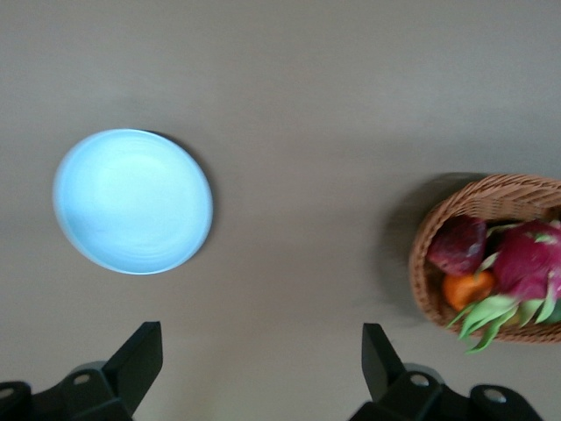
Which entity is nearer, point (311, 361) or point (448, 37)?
point (448, 37)

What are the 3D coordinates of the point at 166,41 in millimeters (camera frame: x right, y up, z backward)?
(-146, 216, -422)

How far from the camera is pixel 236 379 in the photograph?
0.559 metres

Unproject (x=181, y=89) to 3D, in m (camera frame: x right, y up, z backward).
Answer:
(-0.131, 0.161, -0.438)

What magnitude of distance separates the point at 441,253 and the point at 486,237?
0.283 feet

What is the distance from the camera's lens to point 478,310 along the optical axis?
0.456m

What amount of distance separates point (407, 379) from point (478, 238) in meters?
0.400

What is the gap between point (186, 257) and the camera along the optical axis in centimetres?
47.1

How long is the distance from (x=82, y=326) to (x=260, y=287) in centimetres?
27.8

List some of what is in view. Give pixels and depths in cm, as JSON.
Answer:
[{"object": "apple", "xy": [457, 246], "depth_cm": 44.3}, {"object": "blue plate", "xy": [131, 202], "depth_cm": 46.5}]

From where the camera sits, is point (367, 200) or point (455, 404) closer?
point (455, 404)

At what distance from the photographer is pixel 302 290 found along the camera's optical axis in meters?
0.527

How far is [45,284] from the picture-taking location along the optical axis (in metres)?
0.493

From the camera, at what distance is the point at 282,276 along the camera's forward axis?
51.8cm

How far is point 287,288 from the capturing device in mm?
524

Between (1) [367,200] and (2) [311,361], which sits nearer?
(1) [367,200]

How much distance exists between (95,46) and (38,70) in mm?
79

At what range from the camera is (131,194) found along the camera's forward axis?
0.462m
